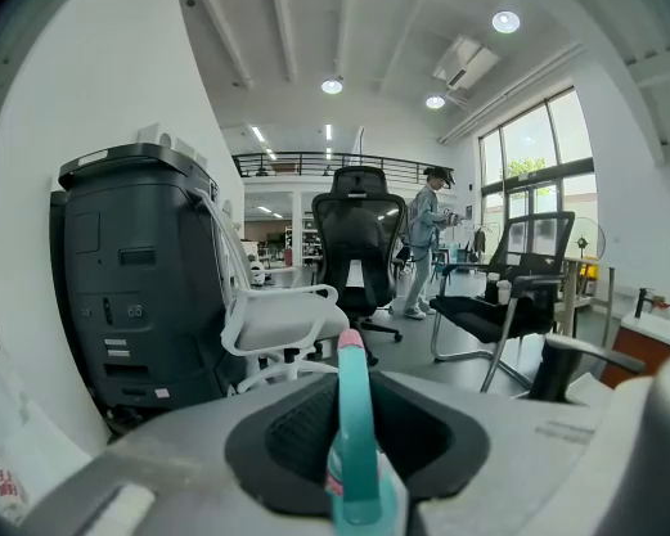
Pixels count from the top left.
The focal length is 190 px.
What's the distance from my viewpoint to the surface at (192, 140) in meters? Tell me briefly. I'd say 1.79 metres.
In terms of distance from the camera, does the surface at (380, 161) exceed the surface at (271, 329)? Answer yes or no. yes
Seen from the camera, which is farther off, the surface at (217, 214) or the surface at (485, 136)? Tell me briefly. The surface at (485, 136), it's more distant.
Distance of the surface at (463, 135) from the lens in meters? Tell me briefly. Around 4.24 metres.
